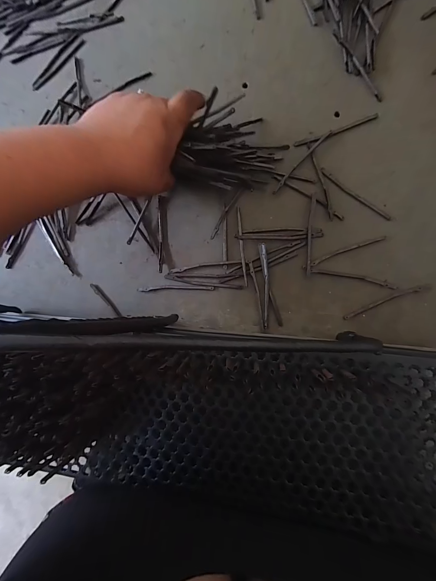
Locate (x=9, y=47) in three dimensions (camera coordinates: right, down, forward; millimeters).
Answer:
(-304, -355, 407)

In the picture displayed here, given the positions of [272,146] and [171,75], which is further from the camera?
[171,75]

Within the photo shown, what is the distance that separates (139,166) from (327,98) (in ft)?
0.79

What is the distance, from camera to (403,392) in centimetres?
19.7

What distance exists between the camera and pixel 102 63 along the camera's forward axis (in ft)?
1.23

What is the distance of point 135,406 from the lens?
24.3 cm

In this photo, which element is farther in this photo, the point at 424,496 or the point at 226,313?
the point at 226,313

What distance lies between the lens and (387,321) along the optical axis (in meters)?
0.28

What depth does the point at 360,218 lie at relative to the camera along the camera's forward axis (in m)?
0.30

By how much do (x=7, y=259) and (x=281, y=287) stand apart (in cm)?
37.0

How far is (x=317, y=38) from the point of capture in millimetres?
315

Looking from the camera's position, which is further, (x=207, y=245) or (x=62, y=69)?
(x=62, y=69)

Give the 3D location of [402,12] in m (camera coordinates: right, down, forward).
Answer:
(0.215, -0.321, 0.304)

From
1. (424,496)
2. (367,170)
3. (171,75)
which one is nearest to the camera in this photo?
(424,496)

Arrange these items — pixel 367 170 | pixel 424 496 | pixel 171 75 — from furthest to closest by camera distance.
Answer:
pixel 171 75, pixel 367 170, pixel 424 496

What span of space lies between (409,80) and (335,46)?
0.09m

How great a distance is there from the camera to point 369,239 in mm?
292

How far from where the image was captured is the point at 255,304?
30.8 centimetres

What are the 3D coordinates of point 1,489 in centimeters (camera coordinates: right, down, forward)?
(-73.3, 67.6, 89.9)

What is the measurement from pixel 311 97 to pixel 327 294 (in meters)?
0.24

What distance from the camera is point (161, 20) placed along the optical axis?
14.15 inches

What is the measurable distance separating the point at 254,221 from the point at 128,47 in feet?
0.98

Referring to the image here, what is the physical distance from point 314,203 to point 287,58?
0.610 feet
